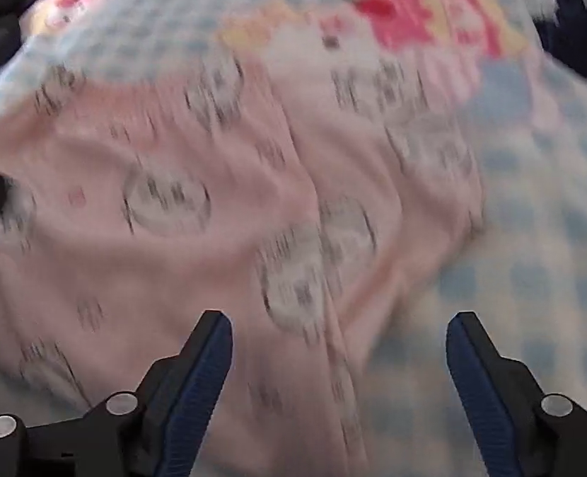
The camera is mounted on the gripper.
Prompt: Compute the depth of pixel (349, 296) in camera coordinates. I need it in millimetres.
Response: It's about 153 mm away.

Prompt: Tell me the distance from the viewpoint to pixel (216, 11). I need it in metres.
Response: I'd estimate 0.295 m.

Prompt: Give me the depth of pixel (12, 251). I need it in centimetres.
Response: That's 17.7 cm.

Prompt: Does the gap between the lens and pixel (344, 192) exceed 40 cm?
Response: no

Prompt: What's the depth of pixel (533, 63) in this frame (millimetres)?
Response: I'd estimate 217 mm.

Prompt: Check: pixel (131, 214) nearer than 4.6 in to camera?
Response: no

